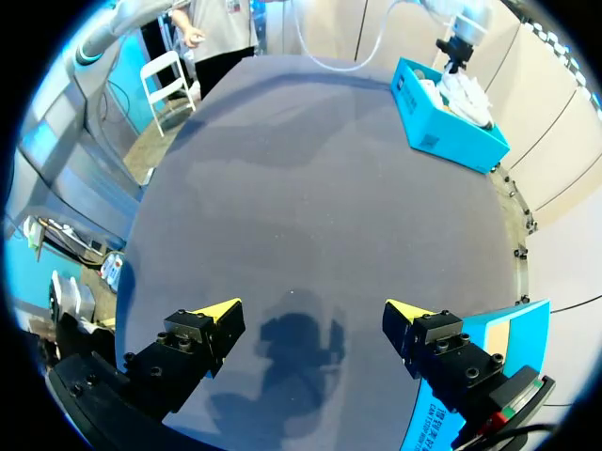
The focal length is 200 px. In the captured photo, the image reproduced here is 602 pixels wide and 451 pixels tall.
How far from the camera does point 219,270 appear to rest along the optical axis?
0.302 metres

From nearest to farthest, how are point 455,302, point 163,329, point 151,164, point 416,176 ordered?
point 163,329, point 455,302, point 416,176, point 151,164

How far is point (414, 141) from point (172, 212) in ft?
1.915

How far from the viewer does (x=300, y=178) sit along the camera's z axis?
0.374 m

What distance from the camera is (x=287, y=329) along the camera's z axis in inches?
10.90

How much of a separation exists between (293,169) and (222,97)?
418 millimetres

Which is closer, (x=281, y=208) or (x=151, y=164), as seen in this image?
(x=281, y=208)

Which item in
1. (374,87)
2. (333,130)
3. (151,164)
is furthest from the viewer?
(151,164)

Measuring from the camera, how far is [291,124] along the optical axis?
1.418ft

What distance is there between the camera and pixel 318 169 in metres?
0.384

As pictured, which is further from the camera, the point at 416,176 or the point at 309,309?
the point at 416,176

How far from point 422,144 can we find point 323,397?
1.898 feet

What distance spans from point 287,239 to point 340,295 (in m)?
0.126

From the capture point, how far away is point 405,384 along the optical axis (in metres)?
0.243

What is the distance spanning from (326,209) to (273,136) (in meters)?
0.223

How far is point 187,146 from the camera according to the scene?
40.0 centimetres

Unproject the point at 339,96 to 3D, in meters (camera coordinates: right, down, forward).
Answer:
(0.075, -0.408, 0.496)

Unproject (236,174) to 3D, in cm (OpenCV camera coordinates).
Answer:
(-15.9, -11.6, 37.1)

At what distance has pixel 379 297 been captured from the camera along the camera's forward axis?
30.1 centimetres

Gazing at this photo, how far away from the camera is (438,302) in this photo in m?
0.300

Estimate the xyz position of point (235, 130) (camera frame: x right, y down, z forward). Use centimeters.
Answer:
(-19.6, -25.2, 42.1)

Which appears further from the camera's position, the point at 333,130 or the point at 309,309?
the point at 333,130

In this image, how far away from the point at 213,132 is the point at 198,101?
1994 mm
